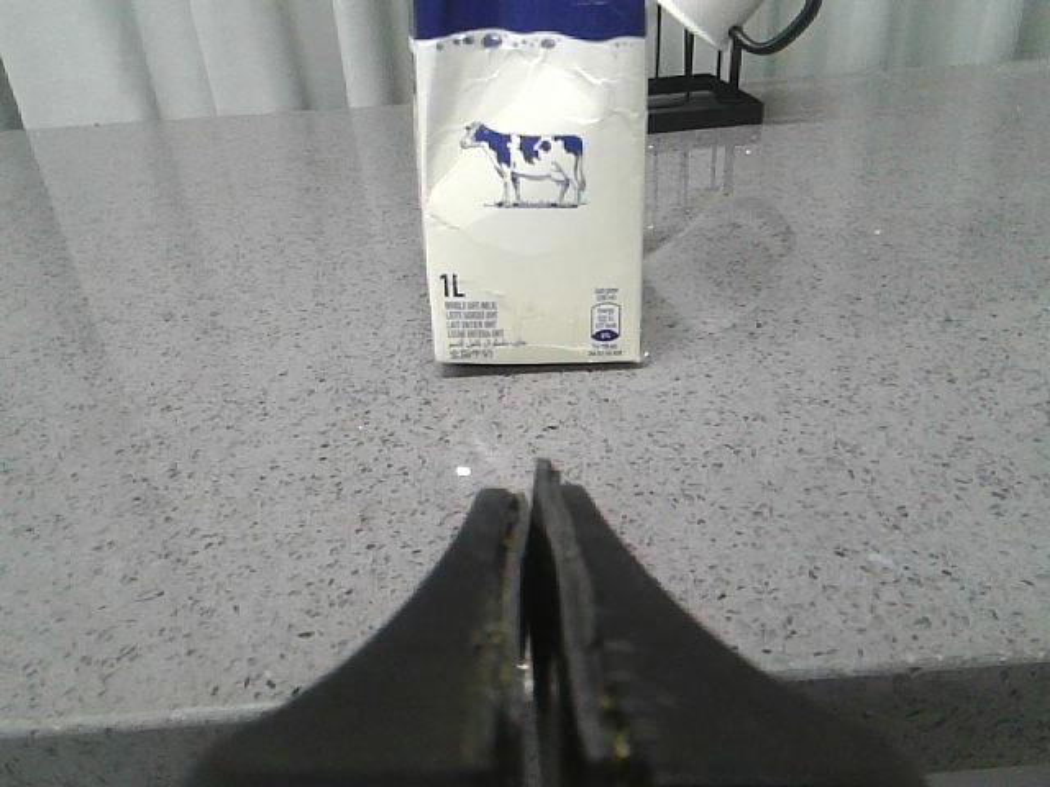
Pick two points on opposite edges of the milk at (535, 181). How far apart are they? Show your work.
Actual size ~ 7.1 cm
Edges: (420, 181), (642, 181)
Size in the image = 642 - 420 = 222 px
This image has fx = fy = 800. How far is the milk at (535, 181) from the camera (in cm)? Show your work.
Depth = focal length * actual size / size in the image = 800 * 7.1 / 222 = 25.6 cm
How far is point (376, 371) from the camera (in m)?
0.301
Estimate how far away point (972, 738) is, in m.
0.179
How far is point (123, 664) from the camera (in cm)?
18.7
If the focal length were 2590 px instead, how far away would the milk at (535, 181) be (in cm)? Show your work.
Depth = focal length * actual size / size in the image = 2590 * 7.1 / 222 = 82.8 cm
